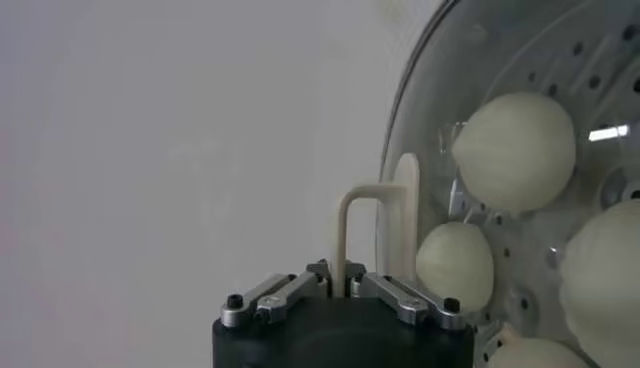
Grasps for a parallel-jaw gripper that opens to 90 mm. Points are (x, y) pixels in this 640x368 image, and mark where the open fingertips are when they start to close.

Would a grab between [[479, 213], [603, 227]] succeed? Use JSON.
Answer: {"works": false, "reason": "slips"}

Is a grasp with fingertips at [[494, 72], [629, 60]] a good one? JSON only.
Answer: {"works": false, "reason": "misses"}

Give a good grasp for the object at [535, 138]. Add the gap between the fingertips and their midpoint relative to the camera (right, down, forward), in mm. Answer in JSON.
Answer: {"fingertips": [[496, 218], [540, 81]], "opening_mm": 83, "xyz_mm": [115, -18, 192]}

